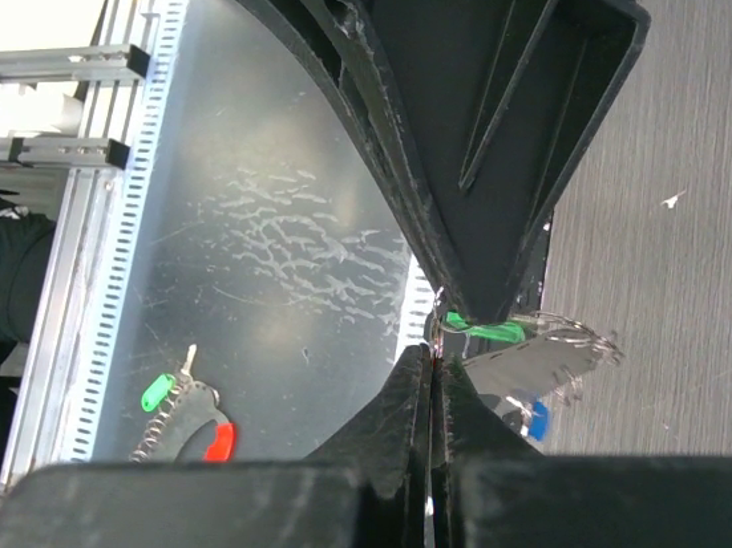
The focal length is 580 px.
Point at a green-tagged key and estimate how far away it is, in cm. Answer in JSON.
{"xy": [160, 388], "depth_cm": 61.3}
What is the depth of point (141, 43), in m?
0.694
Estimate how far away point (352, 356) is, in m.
0.558
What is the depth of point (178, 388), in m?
0.606
